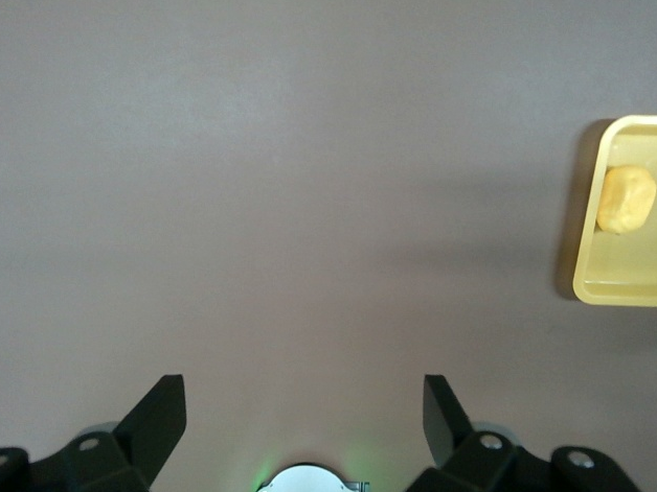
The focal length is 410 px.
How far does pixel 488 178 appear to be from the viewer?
22.35 inches

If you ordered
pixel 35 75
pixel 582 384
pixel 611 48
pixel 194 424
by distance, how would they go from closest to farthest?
1. pixel 611 48
2. pixel 35 75
3. pixel 582 384
4. pixel 194 424

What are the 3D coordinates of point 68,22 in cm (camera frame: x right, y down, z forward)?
(-35.0, -30.1, 54.5)

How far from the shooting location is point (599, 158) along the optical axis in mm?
533

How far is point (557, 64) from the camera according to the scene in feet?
1.73

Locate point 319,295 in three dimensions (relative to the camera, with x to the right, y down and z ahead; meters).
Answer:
(-0.014, 0.075, 0.622)

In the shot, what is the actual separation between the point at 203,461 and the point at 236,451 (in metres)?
0.07

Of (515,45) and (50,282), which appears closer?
(515,45)

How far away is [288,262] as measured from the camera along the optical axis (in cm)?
61.2

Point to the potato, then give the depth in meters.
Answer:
[626,198], 0.525 meters

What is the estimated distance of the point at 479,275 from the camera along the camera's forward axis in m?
0.60

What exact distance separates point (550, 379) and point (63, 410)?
82.2 cm

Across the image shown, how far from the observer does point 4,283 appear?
0.65m

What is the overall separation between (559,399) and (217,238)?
59.8 centimetres

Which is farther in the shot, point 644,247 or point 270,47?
point 644,247

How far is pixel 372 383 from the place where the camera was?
0.66 metres

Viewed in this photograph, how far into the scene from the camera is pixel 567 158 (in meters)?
0.56

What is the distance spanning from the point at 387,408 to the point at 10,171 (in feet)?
2.26
